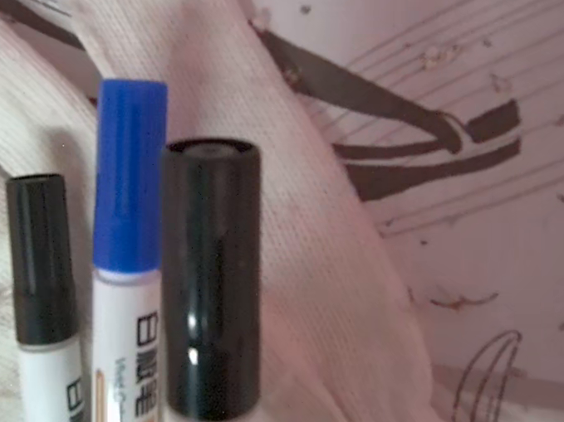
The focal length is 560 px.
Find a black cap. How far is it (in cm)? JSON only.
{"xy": [39, 261], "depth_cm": 12.2}
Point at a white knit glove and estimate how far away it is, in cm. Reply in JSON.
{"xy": [331, 296], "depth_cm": 11.1}
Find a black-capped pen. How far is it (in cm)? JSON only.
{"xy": [212, 287], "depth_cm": 7.2}
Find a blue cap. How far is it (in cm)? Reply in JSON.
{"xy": [130, 173], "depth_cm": 10.5}
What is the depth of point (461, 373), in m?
0.108
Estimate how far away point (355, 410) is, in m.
0.109
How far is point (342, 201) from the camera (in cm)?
11.0
